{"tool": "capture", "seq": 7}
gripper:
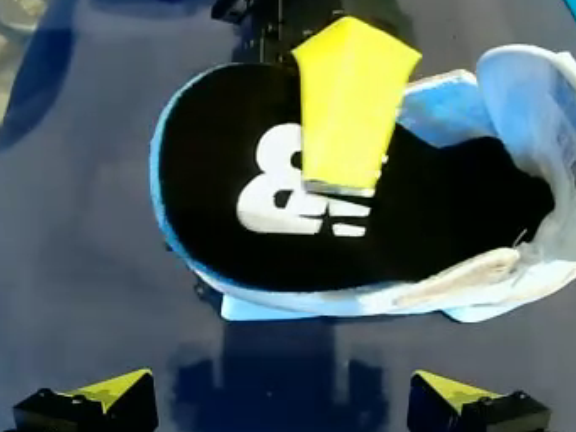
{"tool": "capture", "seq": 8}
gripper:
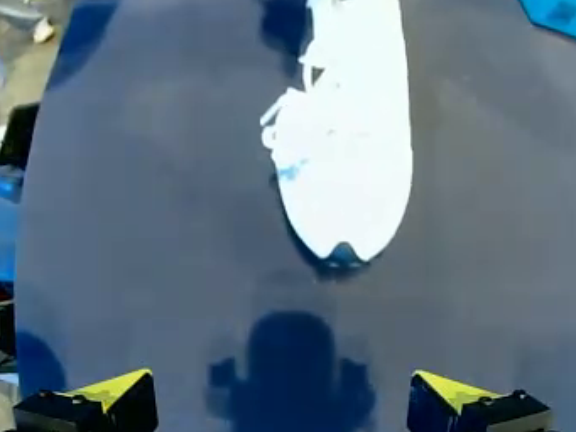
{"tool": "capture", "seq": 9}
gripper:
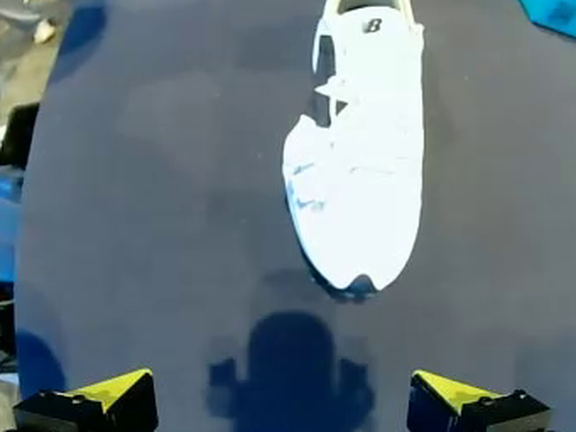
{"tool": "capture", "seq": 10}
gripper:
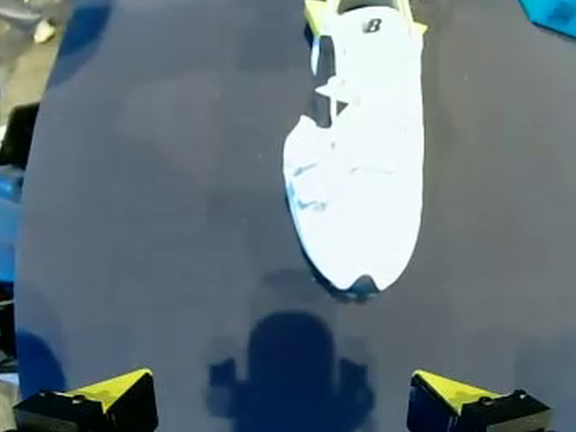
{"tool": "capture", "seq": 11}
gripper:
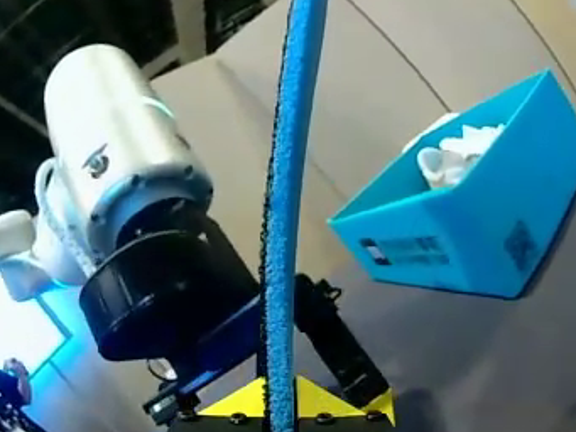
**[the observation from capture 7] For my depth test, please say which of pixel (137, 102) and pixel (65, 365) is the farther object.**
pixel (137, 102)

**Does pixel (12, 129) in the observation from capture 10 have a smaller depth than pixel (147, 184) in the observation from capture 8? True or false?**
false

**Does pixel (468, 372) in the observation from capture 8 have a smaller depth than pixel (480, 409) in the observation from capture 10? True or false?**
false

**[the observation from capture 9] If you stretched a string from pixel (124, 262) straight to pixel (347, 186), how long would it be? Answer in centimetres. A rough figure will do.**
20 cm

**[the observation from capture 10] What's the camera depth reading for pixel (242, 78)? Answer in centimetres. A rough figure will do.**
34 cm

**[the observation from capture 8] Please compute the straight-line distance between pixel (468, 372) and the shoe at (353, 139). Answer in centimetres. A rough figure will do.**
22 cm

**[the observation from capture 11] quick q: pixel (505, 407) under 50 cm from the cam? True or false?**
true

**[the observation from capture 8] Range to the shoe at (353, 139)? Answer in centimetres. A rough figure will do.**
23 cm

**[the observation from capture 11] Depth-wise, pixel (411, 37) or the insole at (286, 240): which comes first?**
the insole at (286, 240)

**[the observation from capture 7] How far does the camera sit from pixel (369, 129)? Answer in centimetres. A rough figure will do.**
8 cm

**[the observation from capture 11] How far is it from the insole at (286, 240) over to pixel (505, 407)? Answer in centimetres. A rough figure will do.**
26 cm

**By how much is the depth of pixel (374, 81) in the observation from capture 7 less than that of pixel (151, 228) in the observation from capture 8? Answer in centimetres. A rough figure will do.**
22 cm

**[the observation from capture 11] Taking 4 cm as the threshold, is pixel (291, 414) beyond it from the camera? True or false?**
true

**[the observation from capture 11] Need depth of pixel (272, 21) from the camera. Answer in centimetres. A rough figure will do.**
183 cm

